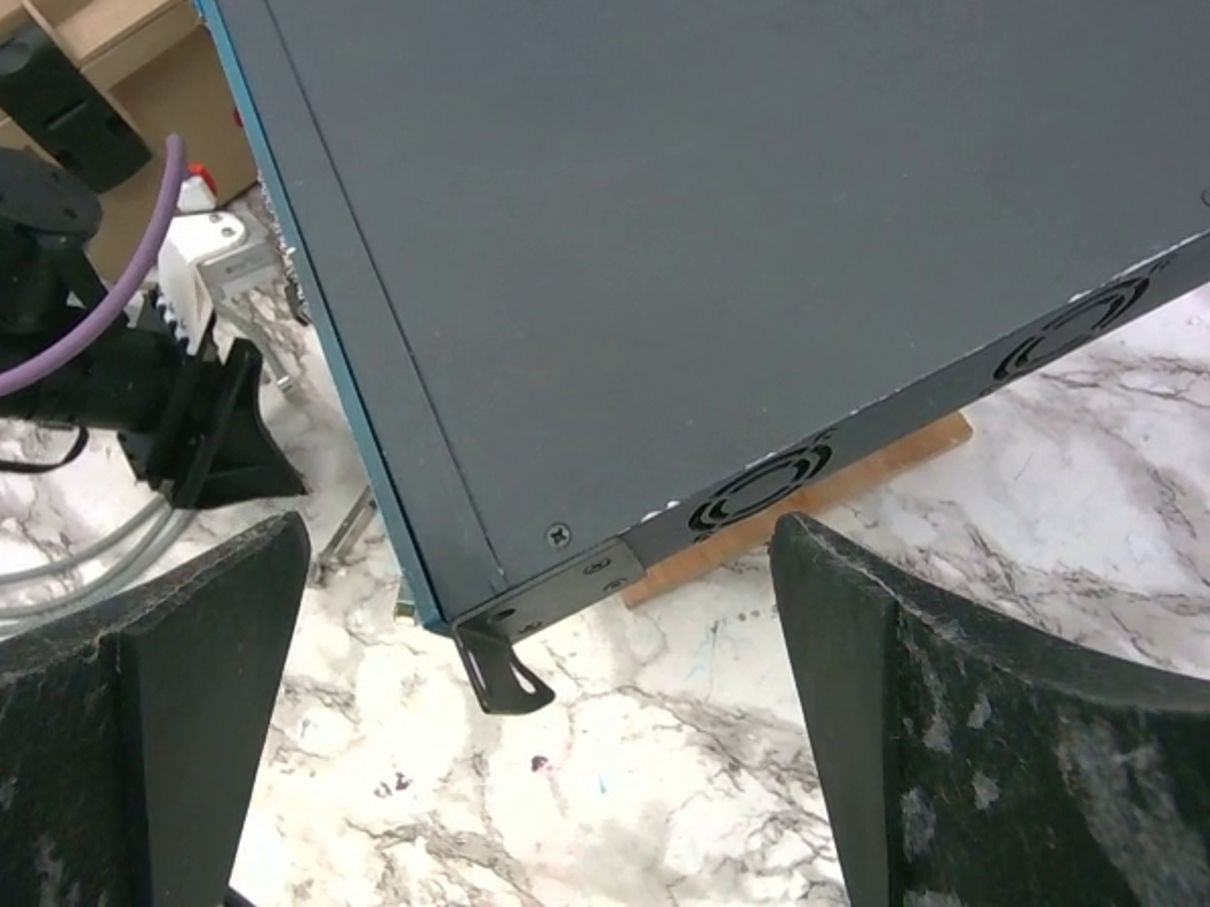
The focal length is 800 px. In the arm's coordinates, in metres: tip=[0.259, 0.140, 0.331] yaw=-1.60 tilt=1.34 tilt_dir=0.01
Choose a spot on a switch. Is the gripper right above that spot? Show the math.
Switch: at (723, 195)
Where the gripper would land: (558, 563)
Error right in the image ~ 0.043 m
Error up in the image ~ 0.084 m
Image right, in the arm's axes = (cos(yaw), sin(yaw)) = (cos(-1.60), sin(-1.60)) = (-0.029, -1.000)
Image up, in the arm's axes = (-sin(yaw), cos(yaw)) = (1.000, -0.029)
Move = error right * image right + error up * image up = 0.043 * (-0.029, -1.000) + 0.084 * (1.000, -0.029) = (0.083, -0.045) m
Goal = tip + move = (0.259, 0.140) + (0.083, -0.045) = (0.342, 0.095) m
Distance to move = sqrt(0.083**2 + (-0.045)**2) = 0.094 m
Lined up (within 0.02 m)? 0.094 >= 0.02, so no
